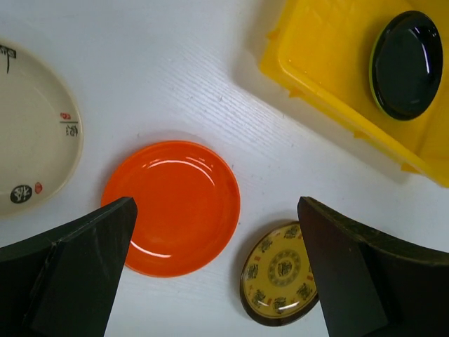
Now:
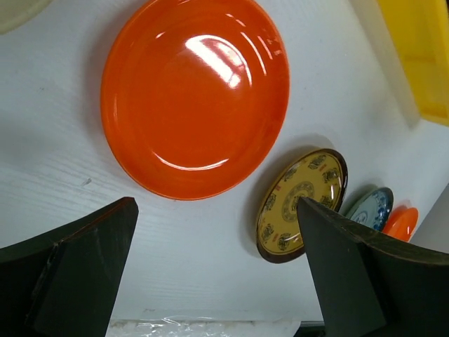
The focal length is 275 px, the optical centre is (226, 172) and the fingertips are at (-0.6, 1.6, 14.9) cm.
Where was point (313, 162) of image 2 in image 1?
[288, 232]
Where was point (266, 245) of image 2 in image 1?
[259, 309]
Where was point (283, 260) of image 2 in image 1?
[280, 323]
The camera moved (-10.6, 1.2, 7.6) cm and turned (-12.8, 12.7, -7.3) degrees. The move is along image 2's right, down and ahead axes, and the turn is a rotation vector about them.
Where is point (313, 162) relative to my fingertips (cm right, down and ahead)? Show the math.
In image 1: (288, 232)
Lens distortion: small
Corrected for the turn = (288, 232) rotated by (12.8, -12.7, 7.3) degrees = (221, 172)
Shift in x = 221 - 313 = -92 px
Pixels from centre = 221 - 226 = -5 px
Depth = (focal length * move right - pixels from centre * move ahead) / shift = (275 * (-10.6) - (-5) * 7.6) / (-92) = (-2915 - (-38)) / (-92) = -2877 / (-92) = 31.3 cm
Right of the camera = (x - centre x) * depth / focal length = (313 - 226) * 31.3 / 275 = 9.9 cm
Down from the camera = (y - centre y) * depth / focal length = (162 - 172) * 31.3 / 275 = -1.1 cm
Offset = (right, down, depth) - fingertips = (9.9, -1.1, 31.3) - (-0.6, 1.6, 14.9) = (10.5, -2.7, 16.4) cm
Is that point where the fingertips would close? no
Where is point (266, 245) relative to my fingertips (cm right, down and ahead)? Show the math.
In image 1: (259, 309)
Lens distortion: small
Corrected for the turn = (259, 309) rotated by (12.8, -12.7, 7.3) degrees = (185, 238)
Shift in x = 185 - 266 = -81 px
Pixels from centre = 185 - 226 = -41 px
Depth = (focal length * move right - pixels from centre * move ahead) / shift = (275 * (-10.6) - (-41) * 7.6) / (-81) = (-2915 - (-311.6)) / (-81) = -2603.4 / (-81) = 32.1 cm
Right of the camera = (x - centre x) * depth / focal length = (266 - 226) * 32.1 / 275 = 4.7 cm
Down from the camera = (y - centre y) * depth / focal length = (245 - 172) * 32.1 / 275 = 8.5 cm
Offset = (right, down, depth) - fingertips = (4.7, 8.5, 32.1) - (-0.6, 1.6, 14.9) = (5.3, 6.9, 17.2) cm
Is that point where the fingertips would close? no
